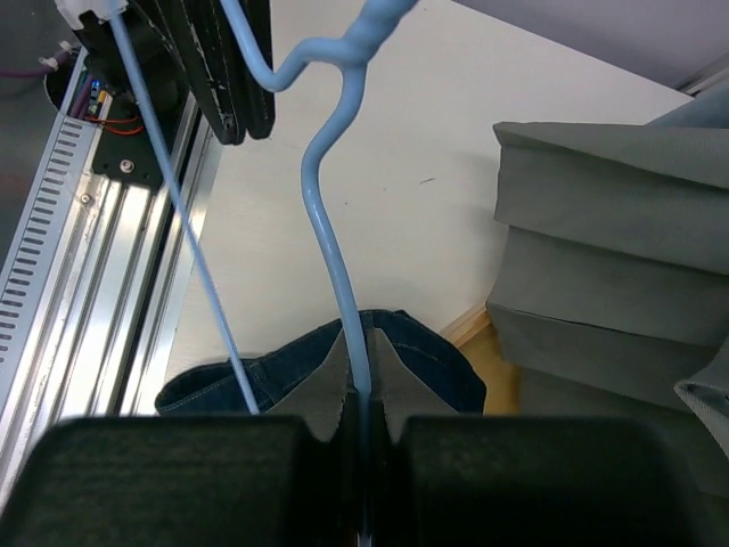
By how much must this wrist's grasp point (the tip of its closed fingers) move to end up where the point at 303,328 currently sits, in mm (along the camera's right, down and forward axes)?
(-73, 38, 360)

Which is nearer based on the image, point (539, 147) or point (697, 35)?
point (539, 147)

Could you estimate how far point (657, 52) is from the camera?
68.7 cm

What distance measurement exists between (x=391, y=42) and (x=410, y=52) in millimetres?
29

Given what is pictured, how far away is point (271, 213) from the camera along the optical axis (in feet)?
1.705

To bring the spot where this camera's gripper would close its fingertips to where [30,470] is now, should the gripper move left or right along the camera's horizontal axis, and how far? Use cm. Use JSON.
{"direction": "left", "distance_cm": 2.2}

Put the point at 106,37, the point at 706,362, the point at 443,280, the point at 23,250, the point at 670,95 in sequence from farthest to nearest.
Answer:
1. the point at 670,95
2. the point at 443,280
3. the point at 23,250
4. the point at 106,37
5. the point at 706,362

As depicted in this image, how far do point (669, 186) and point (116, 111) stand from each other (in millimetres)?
524

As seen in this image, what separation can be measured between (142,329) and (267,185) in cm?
21.0

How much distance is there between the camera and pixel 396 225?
557 millimetres

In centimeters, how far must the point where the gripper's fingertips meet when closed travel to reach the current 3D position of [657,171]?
24.4

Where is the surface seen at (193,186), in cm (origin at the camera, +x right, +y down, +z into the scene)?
(-19.9, -10.4, 50.2)

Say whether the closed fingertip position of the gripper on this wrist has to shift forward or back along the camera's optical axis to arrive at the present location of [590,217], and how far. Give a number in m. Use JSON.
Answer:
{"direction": "forward", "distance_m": 0.198}

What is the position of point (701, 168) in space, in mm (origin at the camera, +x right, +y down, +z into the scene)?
(195, -65, 259)

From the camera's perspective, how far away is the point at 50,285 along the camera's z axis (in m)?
0.450

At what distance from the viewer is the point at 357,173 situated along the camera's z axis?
0.554 metres

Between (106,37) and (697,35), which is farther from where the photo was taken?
(697,35)

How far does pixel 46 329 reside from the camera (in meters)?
0.443

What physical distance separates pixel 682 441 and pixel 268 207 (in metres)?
0.442

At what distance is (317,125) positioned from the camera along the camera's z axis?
55.0 centimetres

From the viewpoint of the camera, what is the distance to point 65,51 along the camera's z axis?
0.483 m

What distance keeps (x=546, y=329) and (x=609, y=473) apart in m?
0.411

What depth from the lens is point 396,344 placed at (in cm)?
42.8

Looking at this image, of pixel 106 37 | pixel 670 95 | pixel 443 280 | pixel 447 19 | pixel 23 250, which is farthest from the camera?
pixel 670 95

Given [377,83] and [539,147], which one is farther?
[377,83]

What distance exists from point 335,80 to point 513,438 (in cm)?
59.8

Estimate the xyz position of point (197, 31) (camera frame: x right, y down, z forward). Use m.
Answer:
(-0.039, -0.055, 0.099)
